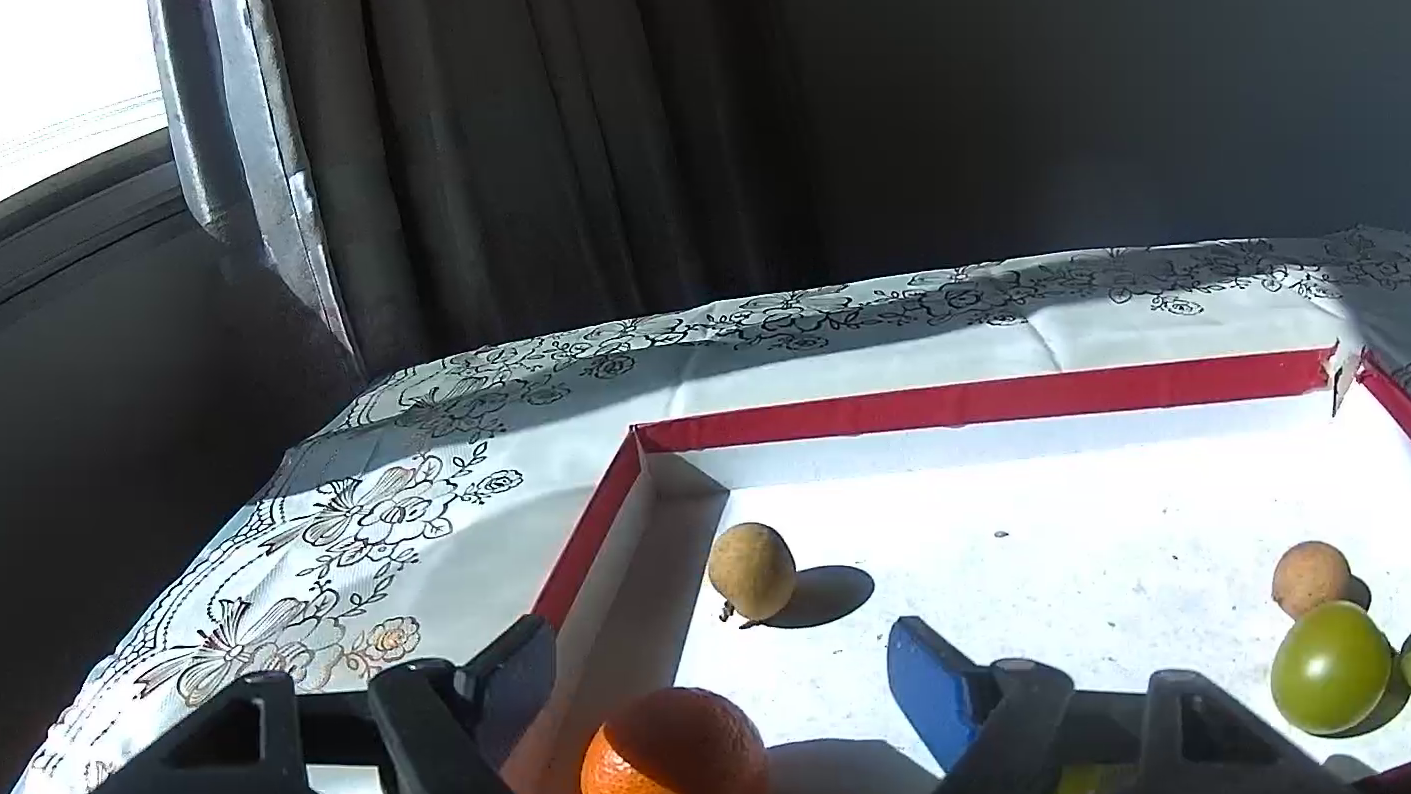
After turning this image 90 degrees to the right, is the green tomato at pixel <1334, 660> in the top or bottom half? bottom
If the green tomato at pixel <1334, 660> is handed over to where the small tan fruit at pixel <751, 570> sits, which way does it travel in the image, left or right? left
